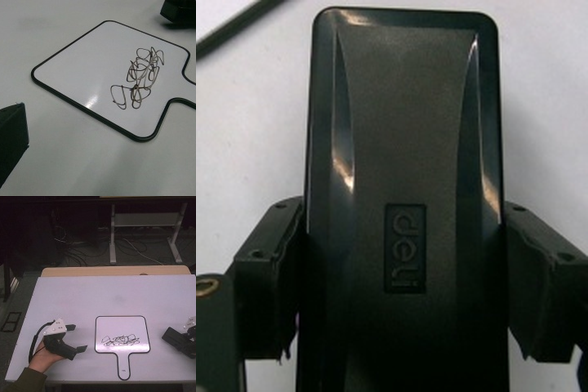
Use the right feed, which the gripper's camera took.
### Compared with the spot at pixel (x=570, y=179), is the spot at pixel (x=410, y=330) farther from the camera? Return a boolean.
False

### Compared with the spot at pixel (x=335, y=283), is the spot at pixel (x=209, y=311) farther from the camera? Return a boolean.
False

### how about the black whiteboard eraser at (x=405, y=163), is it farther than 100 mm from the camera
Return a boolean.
False

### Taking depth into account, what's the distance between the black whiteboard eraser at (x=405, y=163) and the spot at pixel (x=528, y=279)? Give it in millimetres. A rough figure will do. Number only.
34

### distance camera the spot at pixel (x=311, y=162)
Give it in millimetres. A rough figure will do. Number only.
79

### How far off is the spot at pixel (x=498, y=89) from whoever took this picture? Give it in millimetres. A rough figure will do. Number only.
84

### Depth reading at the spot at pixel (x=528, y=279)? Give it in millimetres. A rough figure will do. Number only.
71

